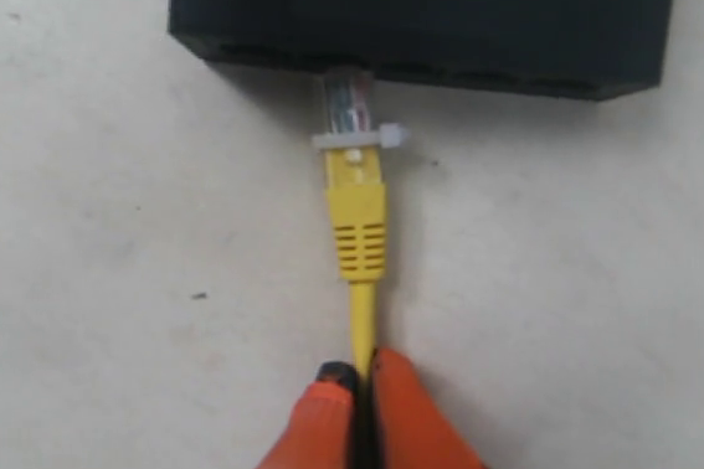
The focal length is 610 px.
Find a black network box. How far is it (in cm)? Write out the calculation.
Location: (568, 34)
Edge pixels: (176, 35), (666, 35)
Size in pixels = 666 - 176 = 490 px
Actual size ≈ 8.2 cm
Distance = focal length * actual size / size in pixels = 610 * 8.2 / 490 = 10.2 cm
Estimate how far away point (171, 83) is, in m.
0.124
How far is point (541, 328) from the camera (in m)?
0.132
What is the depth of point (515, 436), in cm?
13.4
